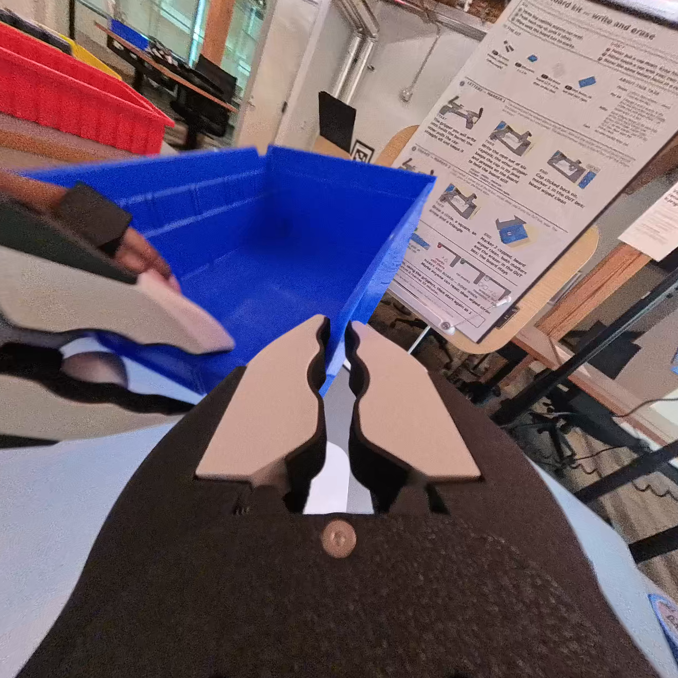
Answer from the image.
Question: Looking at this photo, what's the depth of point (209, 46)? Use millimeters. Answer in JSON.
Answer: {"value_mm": 3372}

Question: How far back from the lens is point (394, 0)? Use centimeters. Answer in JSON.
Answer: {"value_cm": 365.3}

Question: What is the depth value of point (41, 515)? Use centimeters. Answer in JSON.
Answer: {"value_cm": 18.8}

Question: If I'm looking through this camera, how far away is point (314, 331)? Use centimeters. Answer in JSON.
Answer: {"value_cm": 11.5}

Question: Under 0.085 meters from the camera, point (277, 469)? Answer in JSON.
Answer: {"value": true}

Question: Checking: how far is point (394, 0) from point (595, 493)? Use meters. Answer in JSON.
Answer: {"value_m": 5.587}

